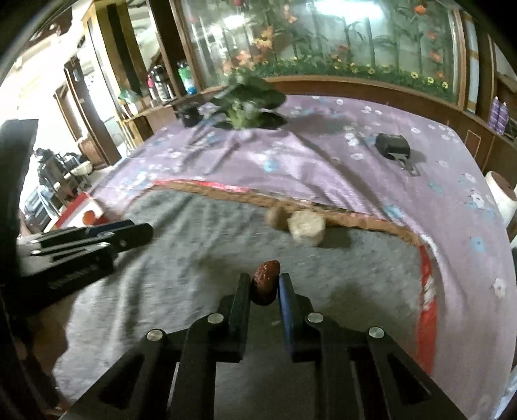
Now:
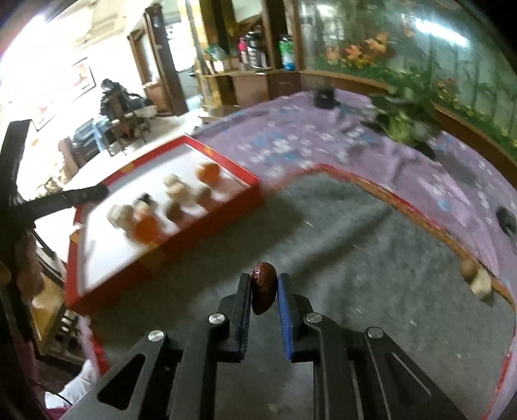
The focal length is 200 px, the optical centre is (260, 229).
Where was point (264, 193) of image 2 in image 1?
[115, 221]
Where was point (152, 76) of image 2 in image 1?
[82, 131]
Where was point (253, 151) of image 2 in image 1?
[122, 189]
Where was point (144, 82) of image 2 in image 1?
[76, 139]
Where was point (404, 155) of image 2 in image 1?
[239, 139]
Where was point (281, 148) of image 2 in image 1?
[139, 180]
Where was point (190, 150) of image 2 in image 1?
[88, 203]
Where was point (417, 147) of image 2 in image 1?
[261, 125]
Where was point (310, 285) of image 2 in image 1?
[123, 274]
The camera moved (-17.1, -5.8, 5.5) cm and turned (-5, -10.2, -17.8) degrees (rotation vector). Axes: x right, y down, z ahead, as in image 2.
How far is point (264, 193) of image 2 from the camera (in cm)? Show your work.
Match in image 1: (115, 221)
Lens distortion: too large to triangulate
Estimated depth ~ 23.7 cm
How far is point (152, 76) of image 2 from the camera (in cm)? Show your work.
Match in image 1: (82, 131)
Lens distortion: too large to triangulate
Estimated depth ~ 273.8 cm
